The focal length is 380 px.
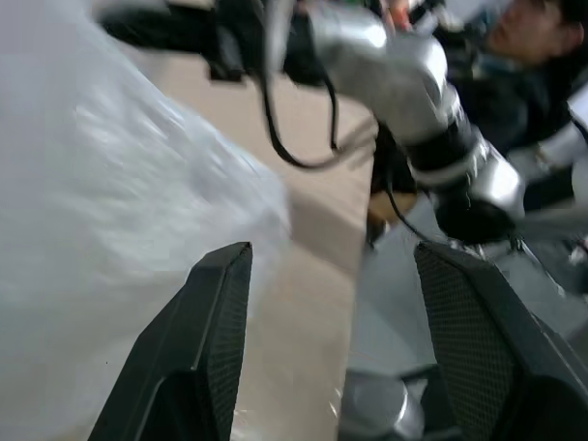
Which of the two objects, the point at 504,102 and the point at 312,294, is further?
the point at 504,102

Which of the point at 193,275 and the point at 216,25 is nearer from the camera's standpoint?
the point at 193,275

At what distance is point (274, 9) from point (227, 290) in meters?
0.20

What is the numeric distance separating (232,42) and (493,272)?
21.7cm

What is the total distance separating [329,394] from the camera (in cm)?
25.4

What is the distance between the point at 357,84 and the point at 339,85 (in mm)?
13

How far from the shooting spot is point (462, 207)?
1.092ft

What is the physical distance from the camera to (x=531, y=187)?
363mm

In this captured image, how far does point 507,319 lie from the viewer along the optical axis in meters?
0.06

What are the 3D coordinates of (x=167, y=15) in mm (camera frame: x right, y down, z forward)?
(-78, -126, 234)

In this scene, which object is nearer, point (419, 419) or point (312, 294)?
point (312, 294)

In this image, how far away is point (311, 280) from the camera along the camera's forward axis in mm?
313

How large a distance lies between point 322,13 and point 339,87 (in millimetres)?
54

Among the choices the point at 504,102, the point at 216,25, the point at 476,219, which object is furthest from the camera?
the point at 504,102

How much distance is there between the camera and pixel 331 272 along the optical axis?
0.33 metres

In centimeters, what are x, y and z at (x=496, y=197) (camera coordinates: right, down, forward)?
(17.0, -1.9, 31.8)

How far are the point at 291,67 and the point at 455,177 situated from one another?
16.6 cm

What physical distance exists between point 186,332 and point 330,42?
0.25 m

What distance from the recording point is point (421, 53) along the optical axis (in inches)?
10.84

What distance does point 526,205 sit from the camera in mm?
358

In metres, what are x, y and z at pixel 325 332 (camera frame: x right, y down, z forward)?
(0.024, 0.085, 0.287)

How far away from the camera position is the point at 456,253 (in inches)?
3.40

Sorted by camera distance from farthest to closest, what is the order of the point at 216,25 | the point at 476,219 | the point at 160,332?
the point at 476,219
the point at 216,25
the point at 160,332
